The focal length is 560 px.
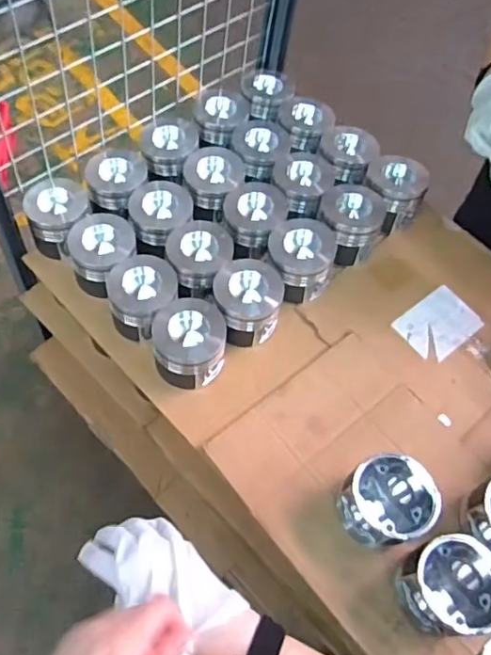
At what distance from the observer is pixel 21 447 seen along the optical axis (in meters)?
1.491

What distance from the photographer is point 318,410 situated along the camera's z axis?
35.22 inches

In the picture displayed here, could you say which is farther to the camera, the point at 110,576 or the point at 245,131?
the point at 245,131

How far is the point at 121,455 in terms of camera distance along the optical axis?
1.108m

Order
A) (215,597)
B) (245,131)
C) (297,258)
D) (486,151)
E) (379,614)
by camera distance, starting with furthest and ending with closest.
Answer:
(245,131)
(297,258)
(486,151)
(379,614)
(215,597)

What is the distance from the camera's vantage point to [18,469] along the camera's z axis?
4.813 feet

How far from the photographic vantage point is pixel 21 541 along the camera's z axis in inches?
54.58

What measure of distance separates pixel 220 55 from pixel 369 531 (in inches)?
34.57

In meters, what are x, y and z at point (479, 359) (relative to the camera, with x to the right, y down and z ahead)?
(0.389, 0.055, 0.993)

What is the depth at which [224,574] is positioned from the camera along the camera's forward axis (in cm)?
108.2

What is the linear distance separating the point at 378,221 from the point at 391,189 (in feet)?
0.333

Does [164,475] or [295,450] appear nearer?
[295,450]

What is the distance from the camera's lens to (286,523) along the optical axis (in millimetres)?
812

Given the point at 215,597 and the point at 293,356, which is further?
the point at 293,356

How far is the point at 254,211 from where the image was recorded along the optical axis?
993 millimetres

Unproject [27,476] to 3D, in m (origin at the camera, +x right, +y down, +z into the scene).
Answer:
(-0.600, 0.408, 1.463)

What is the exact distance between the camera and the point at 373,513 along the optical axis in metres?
0.744

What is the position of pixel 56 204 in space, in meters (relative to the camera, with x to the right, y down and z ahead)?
(-0.335, -0.215, 0.957)

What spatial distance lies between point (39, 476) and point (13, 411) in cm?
20.6

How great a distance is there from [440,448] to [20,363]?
1193 mm

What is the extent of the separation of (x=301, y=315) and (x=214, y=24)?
1.786ft

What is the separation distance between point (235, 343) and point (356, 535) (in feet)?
1.114

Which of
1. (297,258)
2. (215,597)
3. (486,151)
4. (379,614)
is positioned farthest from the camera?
(297,258)
